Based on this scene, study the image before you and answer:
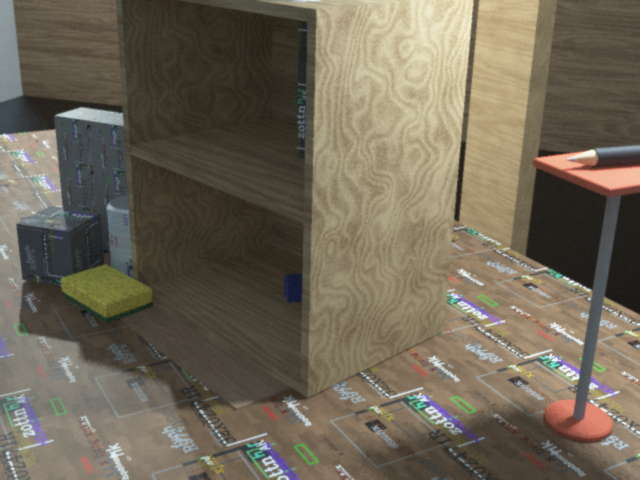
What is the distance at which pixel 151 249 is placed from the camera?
44.93 inches

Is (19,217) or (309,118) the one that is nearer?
(309,118)

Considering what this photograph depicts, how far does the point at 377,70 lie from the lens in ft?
2.806

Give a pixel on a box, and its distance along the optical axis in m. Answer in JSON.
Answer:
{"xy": [59, 244], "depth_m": 1.149}

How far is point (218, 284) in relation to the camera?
116.4cm

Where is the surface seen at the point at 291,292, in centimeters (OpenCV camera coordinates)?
(-3.7, 6.8, 111.2)

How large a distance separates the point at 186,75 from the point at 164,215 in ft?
0.615

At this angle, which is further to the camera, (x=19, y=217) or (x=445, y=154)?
(x=19, y=217)

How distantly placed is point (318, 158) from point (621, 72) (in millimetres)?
3728

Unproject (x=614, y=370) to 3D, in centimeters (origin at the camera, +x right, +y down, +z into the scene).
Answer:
(34.7, 15.4, 100.3)

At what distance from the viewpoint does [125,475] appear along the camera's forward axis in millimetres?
799

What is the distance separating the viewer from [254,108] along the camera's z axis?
119.6 cm

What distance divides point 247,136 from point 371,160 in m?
0.284

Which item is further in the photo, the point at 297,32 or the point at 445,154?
the point at 297,32

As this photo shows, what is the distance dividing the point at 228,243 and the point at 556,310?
0.468 m

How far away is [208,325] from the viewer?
105.2 centimetres

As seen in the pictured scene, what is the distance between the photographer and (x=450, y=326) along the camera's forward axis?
3.600ft

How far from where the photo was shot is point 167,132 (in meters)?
1.105
